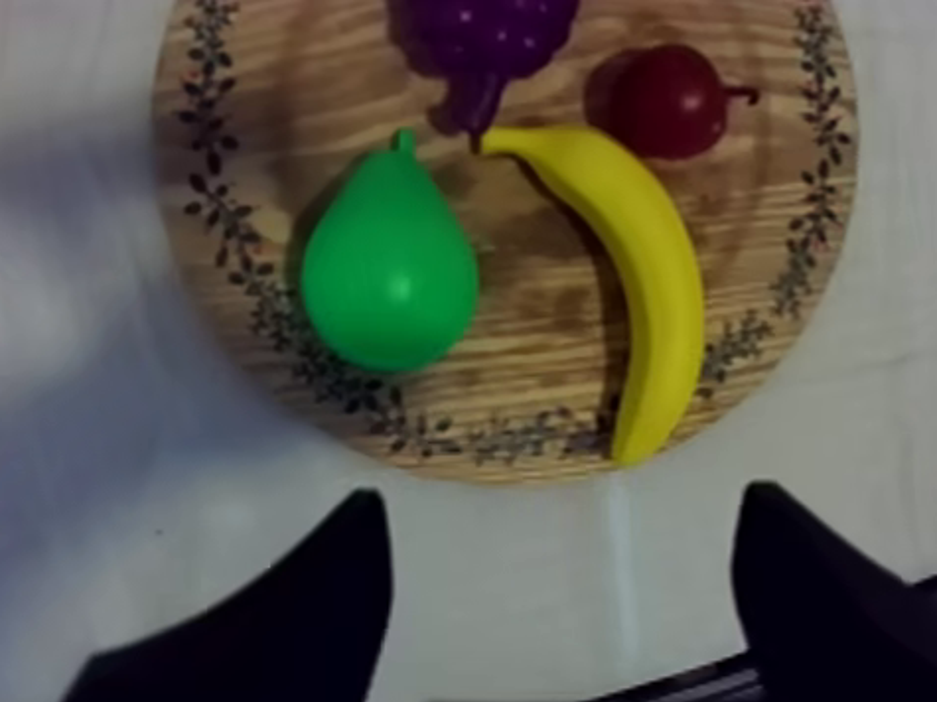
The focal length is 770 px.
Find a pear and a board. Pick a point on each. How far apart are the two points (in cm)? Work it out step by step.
Pear: pixel (389, 267), depth ≈ 27.0 cm
Board: pixel (208, 296), depth ≈ 29.8 cm
Gap in the image plane ≈ 8.7 cm
Depth gap = 29.8 − 27.0 = 2.8 cm
Total distance = √(gap in the image plane² + depth gap²) = √(8.7² + 2.8²) = 9.1 cm
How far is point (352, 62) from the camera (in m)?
0.301
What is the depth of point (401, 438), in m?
0.332
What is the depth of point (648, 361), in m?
0.327
